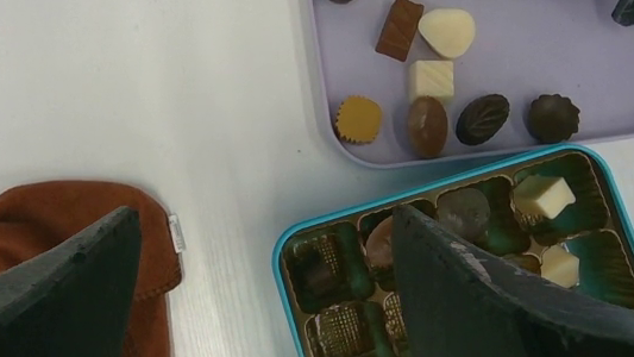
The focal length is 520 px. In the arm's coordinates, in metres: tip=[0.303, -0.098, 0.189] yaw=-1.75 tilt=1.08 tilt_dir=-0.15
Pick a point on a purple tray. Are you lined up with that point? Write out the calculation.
Purple tray: pixel (551, 48)
Where the gripper would land if lowered straight down: (282, 232)
Error right in the image ~ 0.173 m
Error up in the image ~ 0.118 m
Image right, in the arm's axes = (cos(yaw), sin(yaw)) = (cos(-1.75), sin(-1.75)) = (-0.178, -0.984)
Image up, in the arm's axes = (-sin(yaw), cos(yaw)) = (0.984, -0.178)
Move = error right * image right + error up * image up = 0.173 * (-0.178, -0.984) + 0.118 * (0.984, -0.178) = (0.085, -0.191) m
Target = tip + move = (0.303, -0.098) + (0.085, -0.191) = (0.388, -0.289) m
Distance to move = sqrt(0.085**2 + (-0.191)**2) = 0.209 m
Lined up (within 0.02 m)? 0.209 >= 0.02, so no
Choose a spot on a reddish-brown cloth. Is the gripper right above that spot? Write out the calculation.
Reddish-brown cloth: pixel (1, 233)
Where the gripper would land if lowered straight down: (282, 232)
Error right in the image ~ -0.167 m
Error up in the image ~ 0.002 m
Image right, in the arm's axes = (cos(yaw), sin(yaw)) = (cos(-1.75), sin(-1.75)) = (-0.178, -0.984)
Image up, in the arm's axes = (-sin(yaw), cos(yaw)) = (0.984, -0.178)
Move = error right * image right + error up * image up = -0.167 * (-0.178, -0.984) + 0.002 * (0.984, -0.178) = (0.032, 0.164) m
Target = tip + move = (0.303, -0.098) + (0.032, 0.164) = (0.335, 0.066) m
Distance to move = sqrt(0.032**2 + 0.164**2) = 0.167 m
Lined up (within 0.02 m)? 0.167 >= 0.02, so no
